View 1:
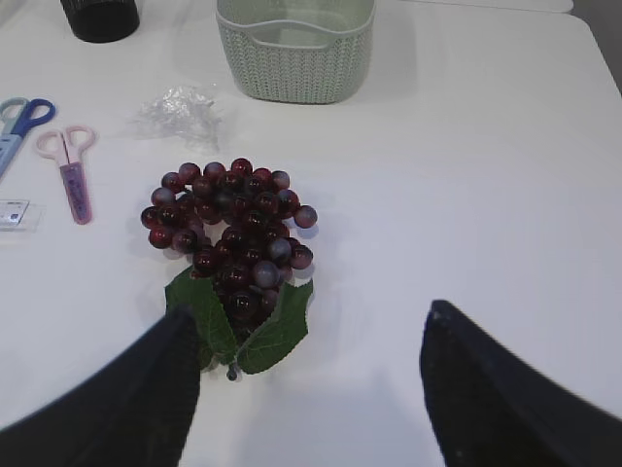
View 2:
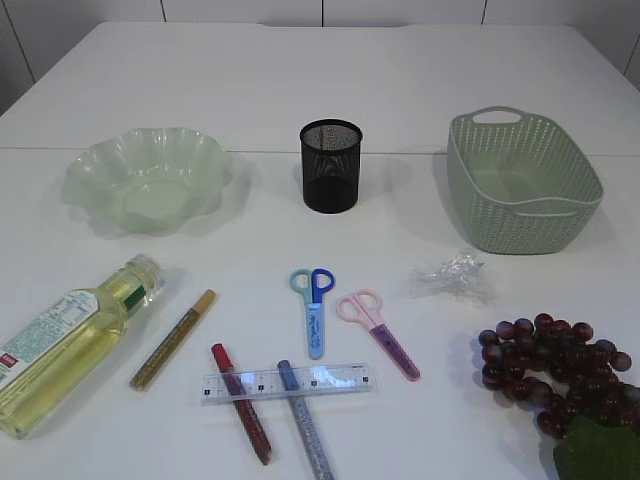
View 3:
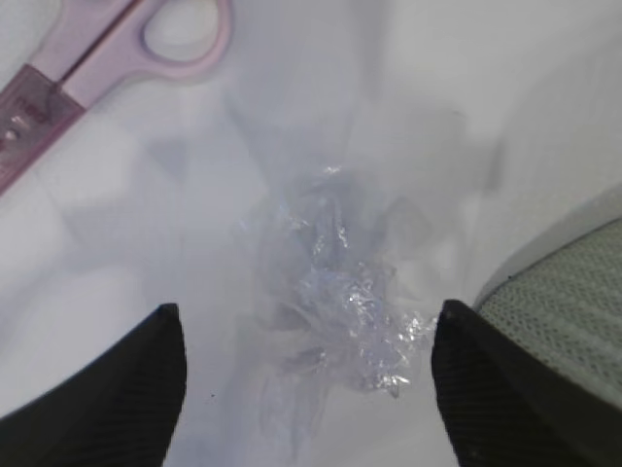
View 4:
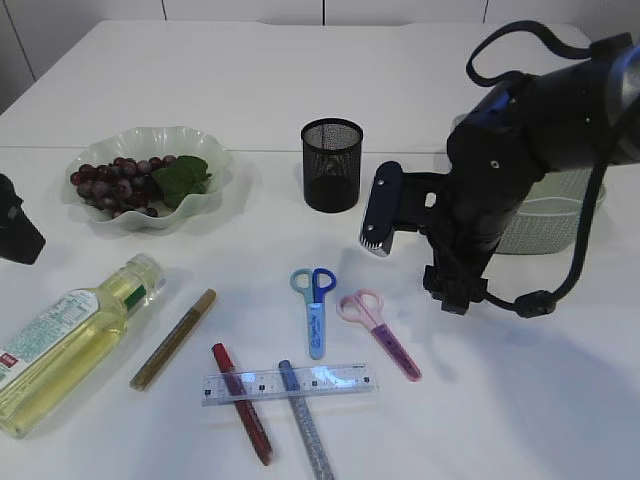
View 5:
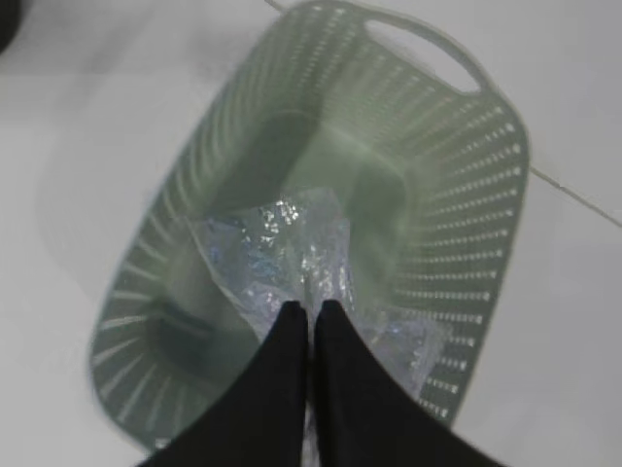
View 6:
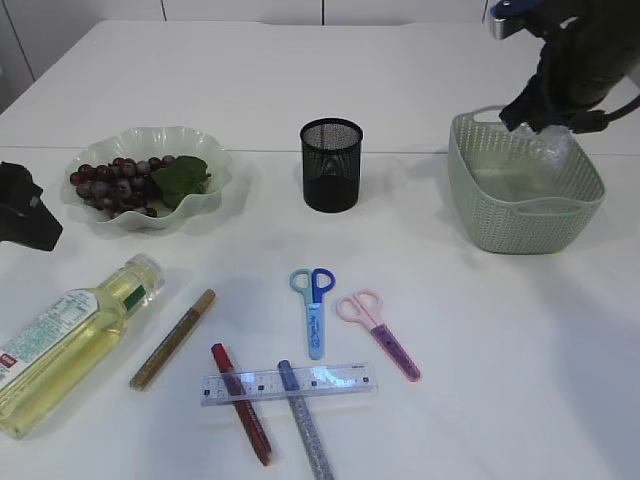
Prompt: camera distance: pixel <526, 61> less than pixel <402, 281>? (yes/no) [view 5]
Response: No

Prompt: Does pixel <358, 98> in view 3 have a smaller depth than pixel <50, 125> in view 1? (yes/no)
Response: Yes

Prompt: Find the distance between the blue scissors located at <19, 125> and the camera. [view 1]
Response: 0.465 meters

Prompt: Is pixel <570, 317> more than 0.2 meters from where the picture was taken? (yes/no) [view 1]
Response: Yes

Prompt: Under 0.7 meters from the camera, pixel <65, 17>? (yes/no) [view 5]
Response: Yes

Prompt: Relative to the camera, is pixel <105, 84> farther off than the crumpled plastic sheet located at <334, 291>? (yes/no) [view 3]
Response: No

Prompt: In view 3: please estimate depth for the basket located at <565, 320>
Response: 0.180 meters

